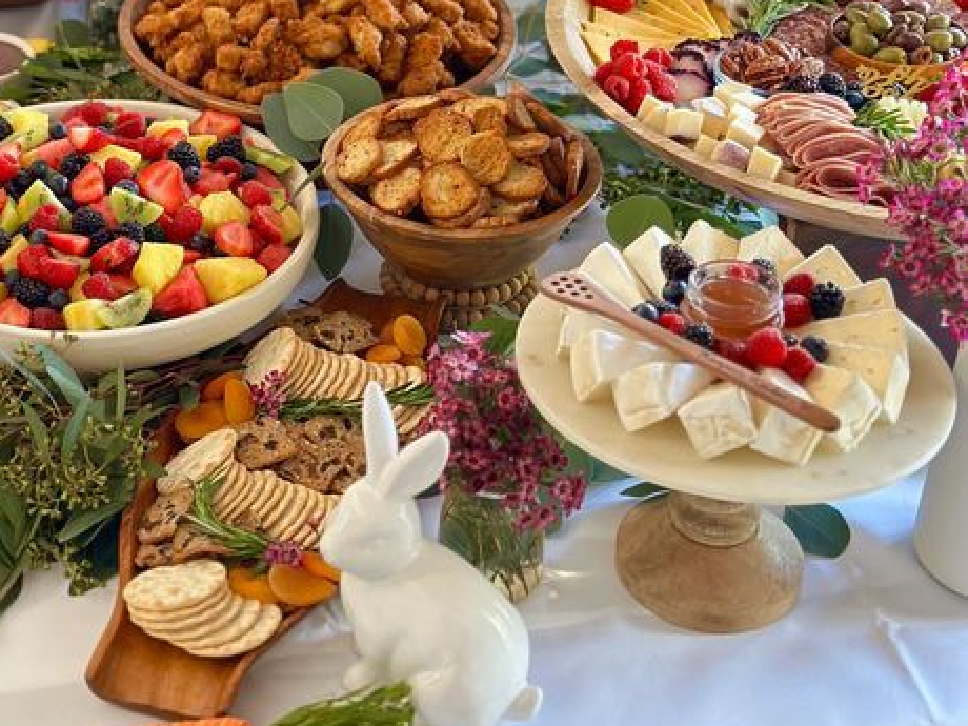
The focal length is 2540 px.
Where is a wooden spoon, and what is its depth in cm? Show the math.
Location: (680, 346)
Endpoints: (543, 278), (838, 428)
Size in pixels = sqrt((838 - 543)^2 + (428 - 278)^2) = 331 px
True size: about 20.6 cm
Distance = focal length * true size / size in pixels = 2540 * 20.6 / 331 = 158.1 cm
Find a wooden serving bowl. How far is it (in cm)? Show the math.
Location: (253, 108)
Endpoints: (118, 41), (510, 57)
Size in pixels = sqrt((510 - 118)^2 + (57 - 41)^2) = 392 px
True size: about 33.2 cm
Distance = focal length * true size / size in pixels = 2540 * 33.2 / 392 = 215.1 cm
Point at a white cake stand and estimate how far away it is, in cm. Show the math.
Location: (724, 495)
Endpoints: (543, 415), (922, 466)
Size in pixels = sqrt((922 - 543)^2 + (466 - 415)^2) = 382 px
True size: about 25.0 cm
Distance = focal length * true size / size in pixels = 2540 * 25.0 / 382 = 166.2 cm
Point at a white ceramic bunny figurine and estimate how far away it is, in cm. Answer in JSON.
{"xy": [424, 598], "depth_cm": 156.3}
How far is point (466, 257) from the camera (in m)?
1.856
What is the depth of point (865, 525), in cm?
177.9
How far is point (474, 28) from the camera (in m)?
2.127
